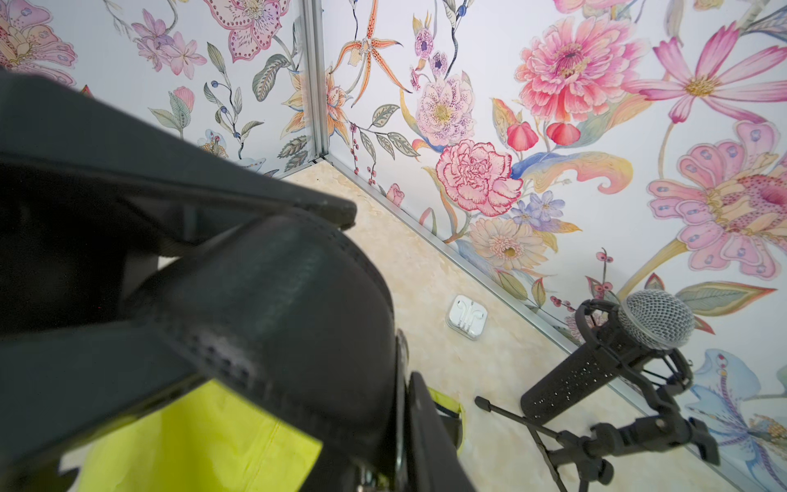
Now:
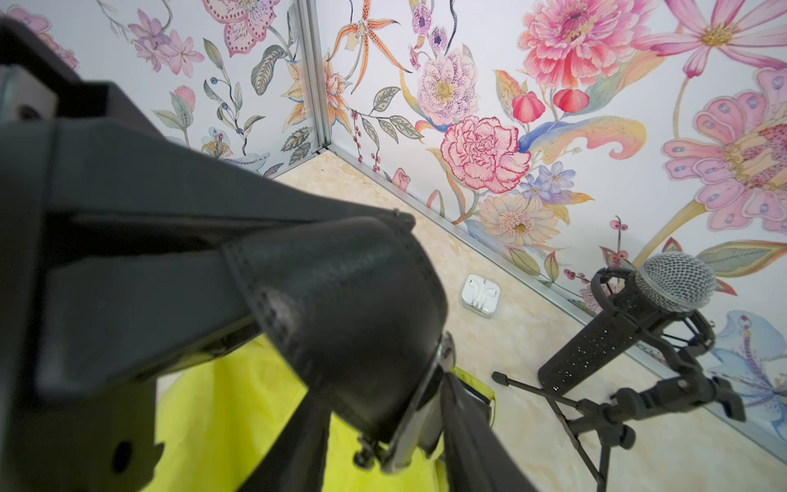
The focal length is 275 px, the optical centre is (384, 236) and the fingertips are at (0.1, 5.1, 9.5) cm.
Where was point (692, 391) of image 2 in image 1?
[668, 431]
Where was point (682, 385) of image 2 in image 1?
[659, 425]
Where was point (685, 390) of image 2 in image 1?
[662, 429]
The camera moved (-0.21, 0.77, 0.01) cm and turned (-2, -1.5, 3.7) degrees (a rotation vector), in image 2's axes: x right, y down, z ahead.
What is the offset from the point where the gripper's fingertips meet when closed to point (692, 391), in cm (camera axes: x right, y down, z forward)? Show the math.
Match in image 1: (668, 431)
Lens distortion: small, but non-square pixels can throw off triangulation
Estimated depth ≈ 21.1 cm
Right of the camera ≈ 23.6 cm
Down from the camera ≈ 11.1 cm
From the fingertips = (right, down, depth) - fingertips = (23.6, 11.1, 21.1) - (0.1, 5.1, 9.5) = (23.5, 6.0, 11.6) cm
Between the fingers? no
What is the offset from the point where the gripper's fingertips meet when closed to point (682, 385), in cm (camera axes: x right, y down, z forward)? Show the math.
Match in image 1: (659, 425)
Lens distortion: small, but non-square pixels can throw off triangulation
Estimated depth ≈ 21.5 cm
Right of the camera ≈ 23.3 cm
Down from the camera ≈ 10.9 cm
From the fingertips = (right, down, depth) - fingertips = (23.3, 10.9, 21.5) - (0.1, 5.1, 9.5) = (23.2, 5.8, 12.0) cm
Between the fingers? no
